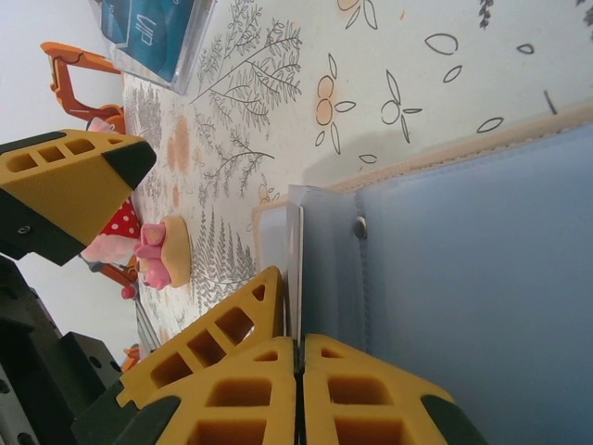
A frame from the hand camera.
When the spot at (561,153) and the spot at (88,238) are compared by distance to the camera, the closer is the spot at (561,153).
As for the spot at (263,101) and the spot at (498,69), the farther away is the spot at (263,101).
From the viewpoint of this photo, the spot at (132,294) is 71.1 centimetres away.
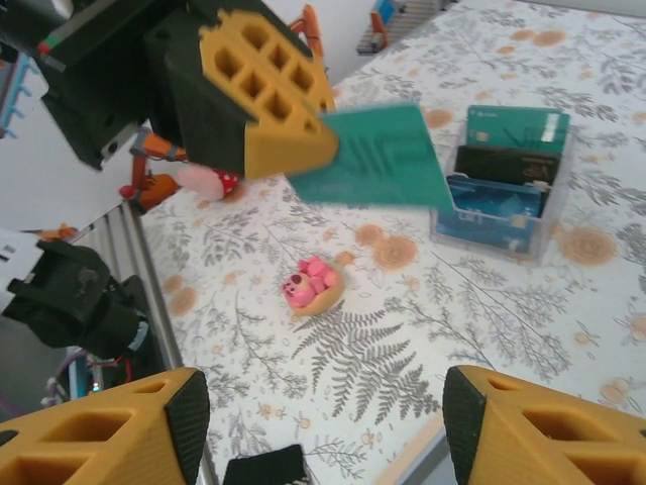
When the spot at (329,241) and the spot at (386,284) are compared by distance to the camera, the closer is the spot at (386,284).
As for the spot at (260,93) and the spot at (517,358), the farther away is the spot at (517,358).
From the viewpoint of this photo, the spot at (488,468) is 7.1 centimetres away.
